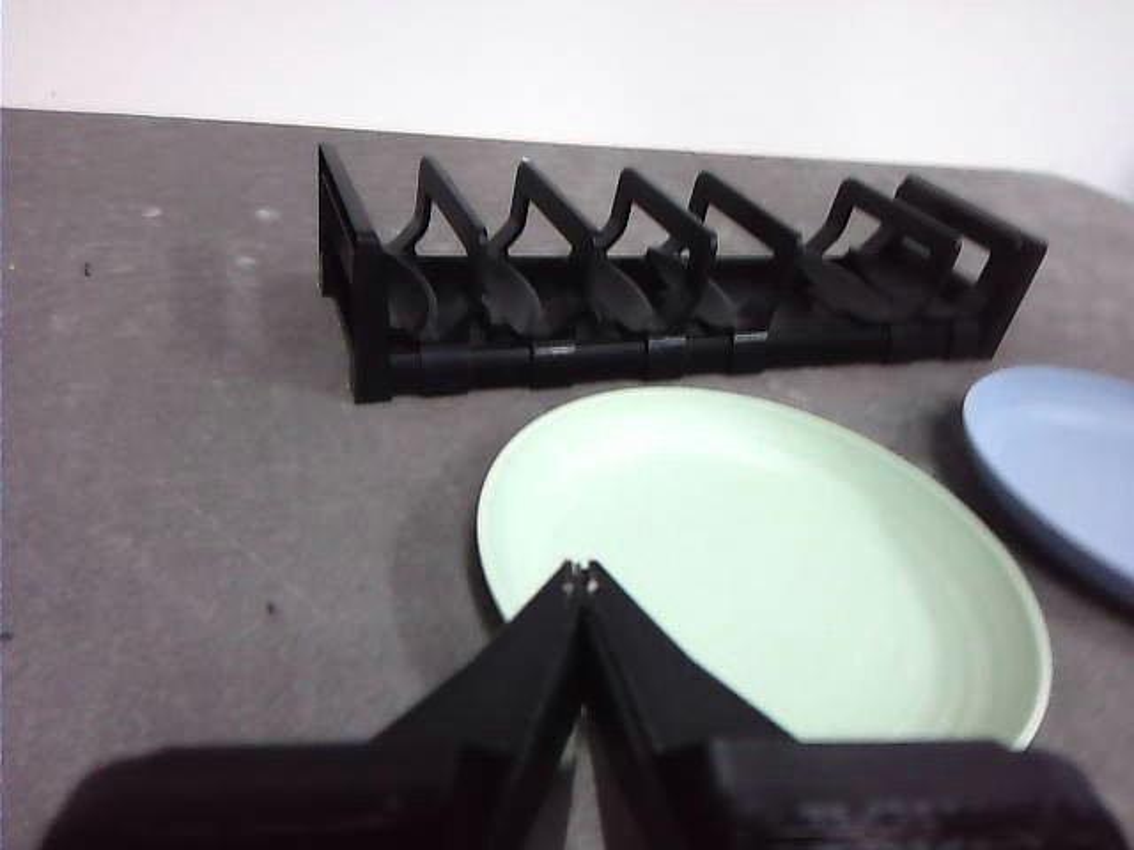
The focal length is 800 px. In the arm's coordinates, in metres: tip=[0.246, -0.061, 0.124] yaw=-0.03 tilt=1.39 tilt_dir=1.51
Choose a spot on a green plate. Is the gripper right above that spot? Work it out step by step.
Green plate: at (778, 567)
Going straight down, the gripper lands: below the image
Gap right in the image ≈ 0.096 m
Gap up in the image ≈ 0.140 m
Image right, in the arm's axes = (cos(yaw), sin(yaw)) = (cos(-0.03), sin(-0.03)) = (1.000, -0.030)
Image up, in the arm's axes = (-sin(yaw), cos(yaw)) = (0.030, 1.000)
Move = gap right * image right + gap up * image up = 0.096 * (1.000, -0.030) + 0.140 * (0.030, 1.000) = (0.100, 0.137) m
New position = tip + move = (0.246, -0.061) + (0.100, 0.137) = (0.346, 0.076) m
Length of the move = sqrt(0.100^2 + 0.137^2) = 0.170 m
Lined up (within 0.02 m)? 0.170 >= 0.02, so no
